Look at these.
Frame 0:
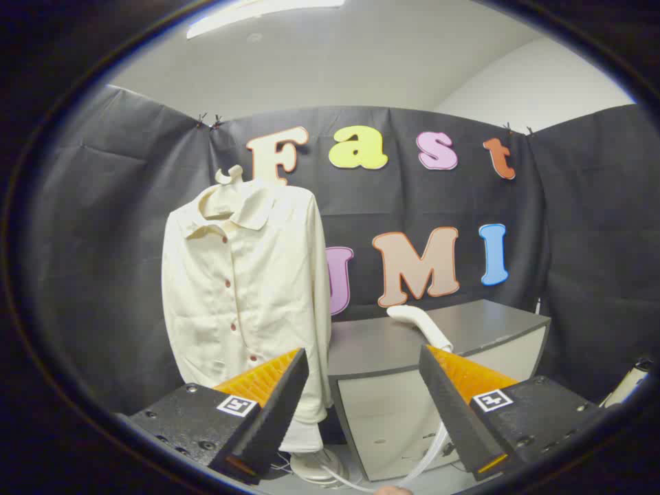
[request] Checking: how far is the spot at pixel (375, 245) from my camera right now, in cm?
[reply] 82.7 cm.
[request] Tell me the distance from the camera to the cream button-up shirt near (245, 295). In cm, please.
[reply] Roughly 42.0 cm from the viewpoint.
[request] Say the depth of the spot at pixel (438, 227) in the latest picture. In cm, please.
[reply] Close to 81.9 cm.
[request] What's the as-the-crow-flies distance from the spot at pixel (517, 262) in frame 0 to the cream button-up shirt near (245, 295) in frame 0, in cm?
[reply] roughly 111.9 cm
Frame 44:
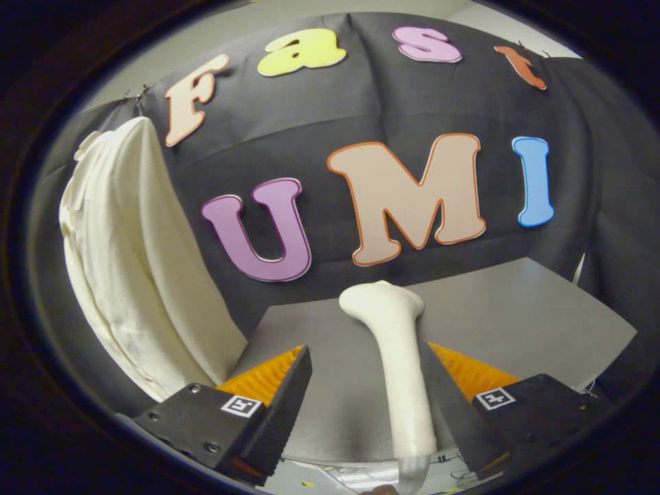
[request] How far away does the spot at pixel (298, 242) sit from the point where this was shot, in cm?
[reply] 56.9 cm or so.
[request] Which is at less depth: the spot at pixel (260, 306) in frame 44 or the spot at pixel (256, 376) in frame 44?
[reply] The spot at pixel (256, 376) in frame 44 is in front.
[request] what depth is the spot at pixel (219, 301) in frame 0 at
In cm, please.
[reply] I'd estimate 41.9 cm.
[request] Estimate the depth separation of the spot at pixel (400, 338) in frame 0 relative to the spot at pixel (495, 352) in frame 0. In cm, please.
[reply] I'd say 14.9 cm.
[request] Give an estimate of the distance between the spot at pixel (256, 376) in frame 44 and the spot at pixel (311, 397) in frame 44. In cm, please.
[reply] roughly 16.4 cm
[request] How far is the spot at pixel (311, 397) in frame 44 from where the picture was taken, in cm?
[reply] Close to 20.6 cm.
